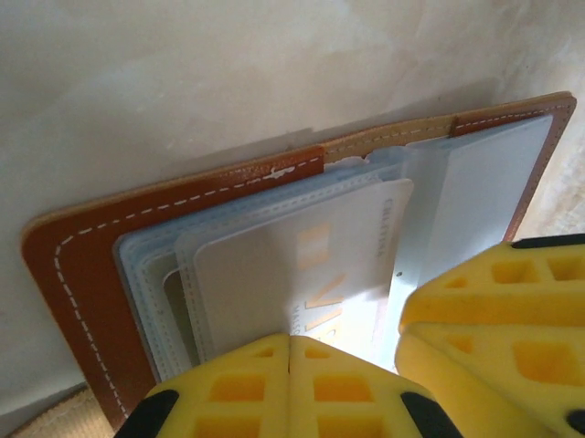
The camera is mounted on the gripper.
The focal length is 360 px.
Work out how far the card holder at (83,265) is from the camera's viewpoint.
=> About 5.8 centimeters.
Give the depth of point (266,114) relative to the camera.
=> About 7.0 centimeters.
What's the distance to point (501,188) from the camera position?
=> About 11.8 centimeters.
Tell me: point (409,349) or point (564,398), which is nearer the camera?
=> Point (564,398).
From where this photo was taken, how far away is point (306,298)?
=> About 9.0 centimeters.
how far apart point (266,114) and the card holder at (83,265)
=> About 4.2 centimeters.
